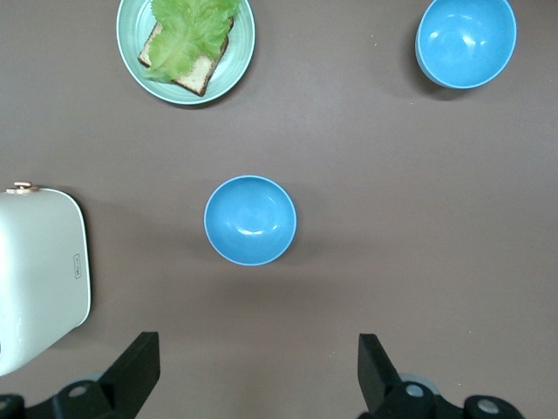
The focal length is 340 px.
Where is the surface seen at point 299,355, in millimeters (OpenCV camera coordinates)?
(31, 247, 585)

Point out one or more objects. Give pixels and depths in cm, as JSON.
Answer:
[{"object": "blue bowl", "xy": [250, 221], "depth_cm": 53.8}]

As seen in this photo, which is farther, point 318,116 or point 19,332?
point 318,116

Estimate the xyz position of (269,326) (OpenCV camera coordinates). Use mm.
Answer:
(-20, 192, 576)

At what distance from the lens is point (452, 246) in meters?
0.55

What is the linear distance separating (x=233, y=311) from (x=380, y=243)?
271 millimetres

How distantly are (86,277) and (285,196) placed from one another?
350mm

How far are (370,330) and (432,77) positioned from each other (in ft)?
1.34

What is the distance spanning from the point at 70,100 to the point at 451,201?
61.8 cm

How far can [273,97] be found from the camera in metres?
0.51

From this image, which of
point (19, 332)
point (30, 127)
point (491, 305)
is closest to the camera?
point (19, 332)

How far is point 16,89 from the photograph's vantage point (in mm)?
513

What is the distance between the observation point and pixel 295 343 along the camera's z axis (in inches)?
22.86

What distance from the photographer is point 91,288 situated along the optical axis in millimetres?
566

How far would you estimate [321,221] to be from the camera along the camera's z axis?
1.790 ft

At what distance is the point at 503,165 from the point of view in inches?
20.86

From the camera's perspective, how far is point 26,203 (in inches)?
17.45

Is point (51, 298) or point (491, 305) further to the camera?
point (491, 305)
